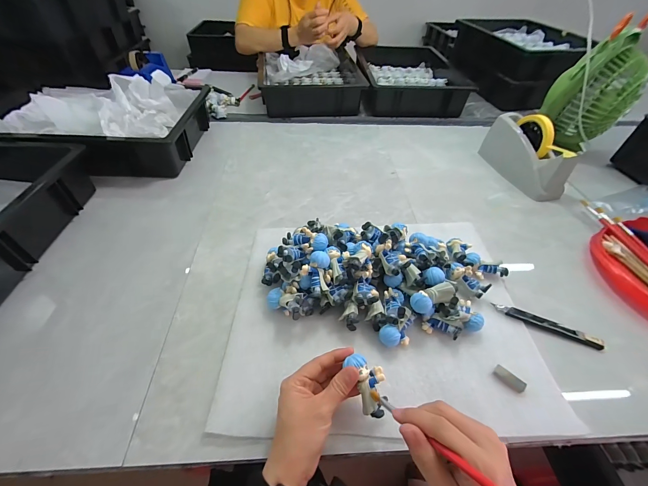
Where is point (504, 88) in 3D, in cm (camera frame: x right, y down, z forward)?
(55.5, -47.6, 87.4)

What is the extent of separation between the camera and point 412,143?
2.478 feet

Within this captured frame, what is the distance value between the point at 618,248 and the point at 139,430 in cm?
75.3

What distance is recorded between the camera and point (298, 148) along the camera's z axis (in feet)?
2.32

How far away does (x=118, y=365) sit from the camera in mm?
346

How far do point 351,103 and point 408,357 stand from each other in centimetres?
73.4

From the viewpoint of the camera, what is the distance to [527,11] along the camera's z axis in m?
1.32

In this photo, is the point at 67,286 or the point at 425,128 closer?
the point at 67,286

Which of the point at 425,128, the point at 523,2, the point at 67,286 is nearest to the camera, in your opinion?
the point at 67,286

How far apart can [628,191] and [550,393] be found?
1.981 feet

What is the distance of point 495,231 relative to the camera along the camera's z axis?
1.762 ft

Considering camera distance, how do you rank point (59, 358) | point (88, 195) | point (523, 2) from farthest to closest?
1. point (523, 2)
2. point (88, 195)
3. point (59, 358)

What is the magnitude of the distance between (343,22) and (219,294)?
907 mm

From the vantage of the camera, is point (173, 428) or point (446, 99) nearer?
point (173, 428)

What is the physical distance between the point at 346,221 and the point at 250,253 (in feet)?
0.61

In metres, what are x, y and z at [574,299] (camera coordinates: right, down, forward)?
(0.368, 0.083, 0.417)

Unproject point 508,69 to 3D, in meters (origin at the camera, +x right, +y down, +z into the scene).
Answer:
(0.547, -0.517, 0.841)

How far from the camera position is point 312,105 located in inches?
32.03

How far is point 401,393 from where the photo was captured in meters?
0.33

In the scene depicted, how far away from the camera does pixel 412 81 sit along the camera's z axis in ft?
3.06

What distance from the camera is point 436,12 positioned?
5.961 ft

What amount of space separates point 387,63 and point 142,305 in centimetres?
119.4

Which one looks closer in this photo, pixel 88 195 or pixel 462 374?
pixel 462 374
